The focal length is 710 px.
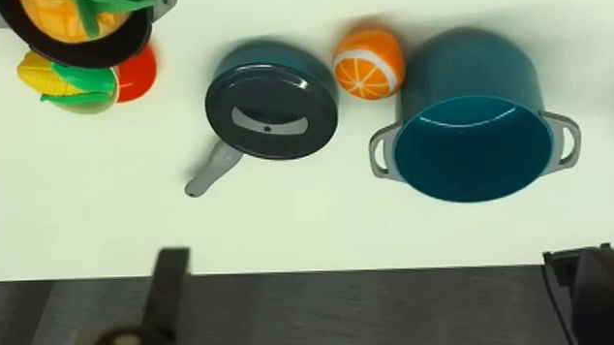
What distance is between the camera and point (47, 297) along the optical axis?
3.838 feet

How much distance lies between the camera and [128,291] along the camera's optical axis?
3.790 ft

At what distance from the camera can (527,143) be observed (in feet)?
1.885

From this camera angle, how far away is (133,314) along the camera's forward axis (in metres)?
1.131

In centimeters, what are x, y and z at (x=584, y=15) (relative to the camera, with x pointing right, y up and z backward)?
(20.4, 11.6, -55.0)

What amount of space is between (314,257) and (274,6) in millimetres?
344

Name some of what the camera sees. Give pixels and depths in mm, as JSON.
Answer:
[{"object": "teal pot", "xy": [471, 113], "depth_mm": 603}]

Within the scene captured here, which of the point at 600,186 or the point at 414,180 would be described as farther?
the point at 600,186

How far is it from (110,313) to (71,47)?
72.2cm

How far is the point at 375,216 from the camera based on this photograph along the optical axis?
75.0 centimetres

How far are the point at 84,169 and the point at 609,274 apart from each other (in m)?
0.654

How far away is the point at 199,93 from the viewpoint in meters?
0.638

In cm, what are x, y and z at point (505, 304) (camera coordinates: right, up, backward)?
(28.2, -19.1, -105.2)

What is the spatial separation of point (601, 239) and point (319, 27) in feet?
1.248

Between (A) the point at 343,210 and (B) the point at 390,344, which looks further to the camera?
(B) the point at 390,344

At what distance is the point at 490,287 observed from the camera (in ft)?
3.512

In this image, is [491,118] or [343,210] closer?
[491,118]

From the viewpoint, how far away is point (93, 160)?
0.721 meters
